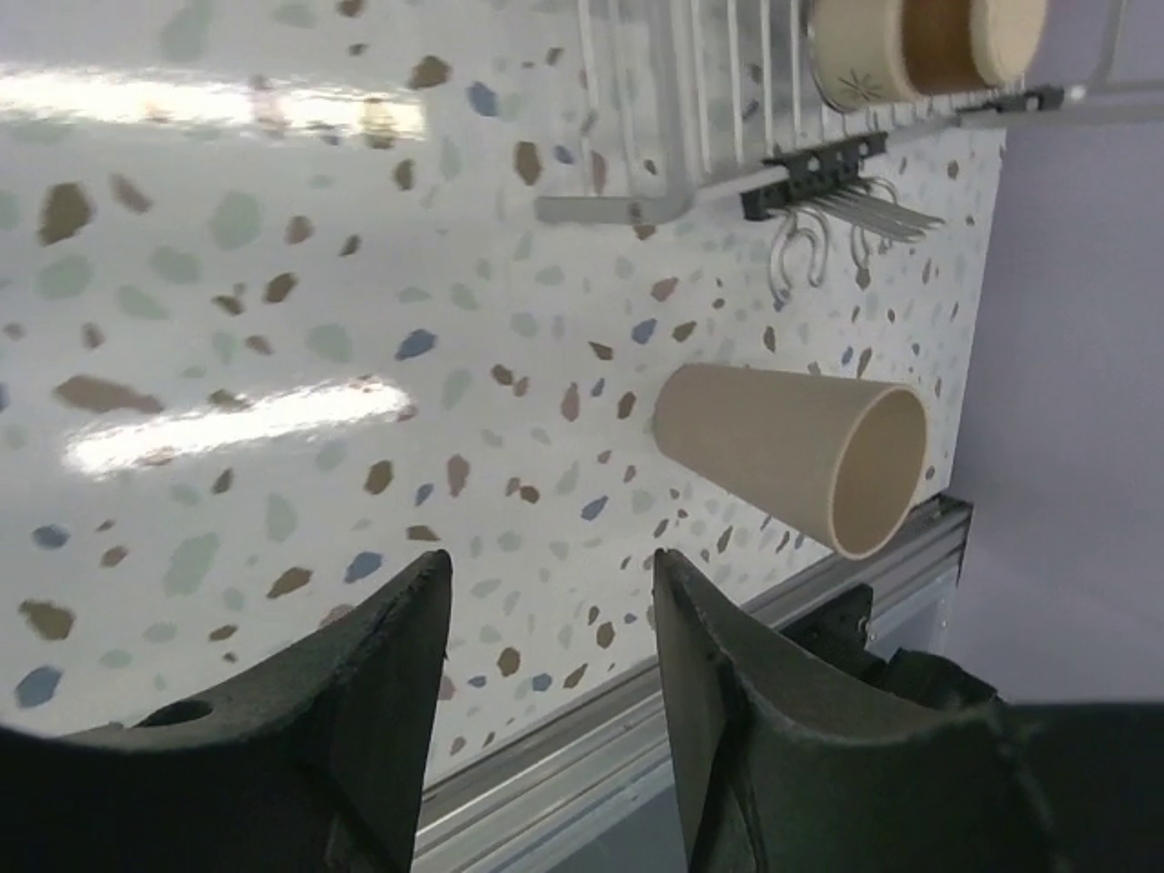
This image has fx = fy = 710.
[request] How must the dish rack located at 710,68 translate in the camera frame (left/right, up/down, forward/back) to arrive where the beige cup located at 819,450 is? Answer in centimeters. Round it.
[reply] 4 right, 20 down, 5 back
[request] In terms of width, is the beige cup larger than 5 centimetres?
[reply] Yes.
